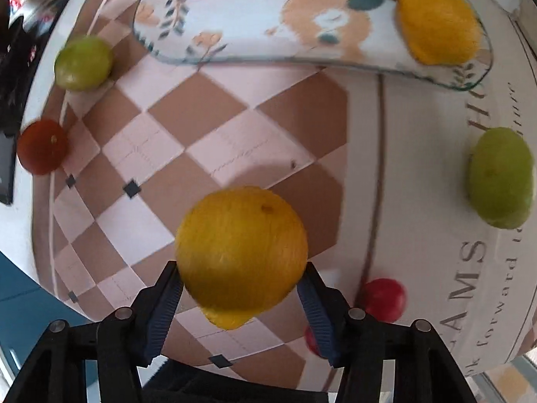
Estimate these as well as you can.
> Suppose a leash fixed at the camera lets a toy go as far as the brown fruit near column 43, row 143 at most. Could the toy get to the yellow lemon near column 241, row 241?
yes
> Suppose the yellow lemon is to be moved into the brown fruit near column 43, row 143's column of the photo. Is the needed shift toward the left?
yes
> In a Cartesian frame with y pointing up over the image, would subtracting the y of the yellow lemon from the y of the brown fruit near column 43, row 143 give a positive or negative number?
positive
> After turning the image a quarter turn counterclockwise, would the yellow lemon sit below or above the brown fruit near column 43, row 143?
above
> A robot ignoring depth compares the image sizes of the brown fruit near column 43, row 143 and the yellow lemon. Would it underestimate or overestimate the true size of the yellow lemon relative to the brown fruit near column 43, row 143?
overestimate
> Counting pixel rows from the top of the image, which of the yellow lemon or the brown fruit near column 43, row 143 has the lower row index?
the brown fruit
